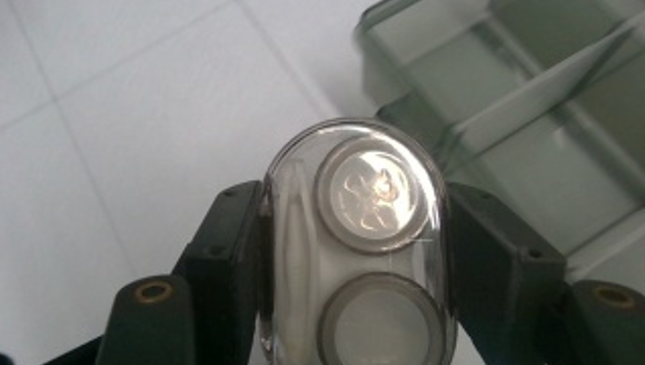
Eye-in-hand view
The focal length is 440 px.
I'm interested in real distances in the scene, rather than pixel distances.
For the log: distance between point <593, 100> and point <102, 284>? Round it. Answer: It comes to 0.19 m.
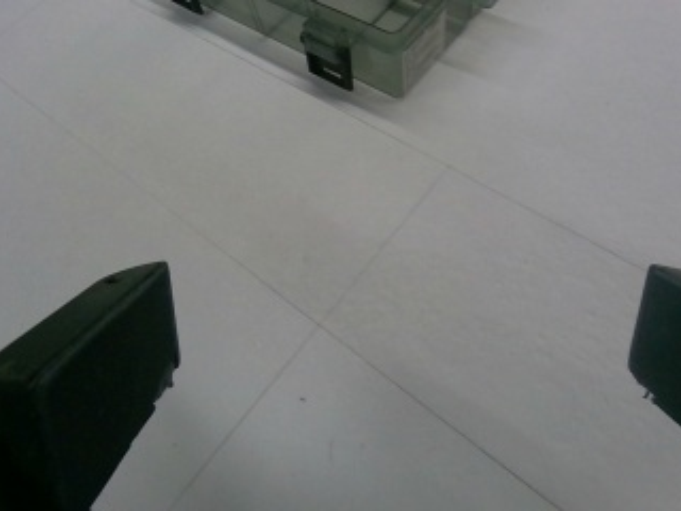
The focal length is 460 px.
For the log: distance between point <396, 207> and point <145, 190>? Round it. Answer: It comes to 0.13 m.
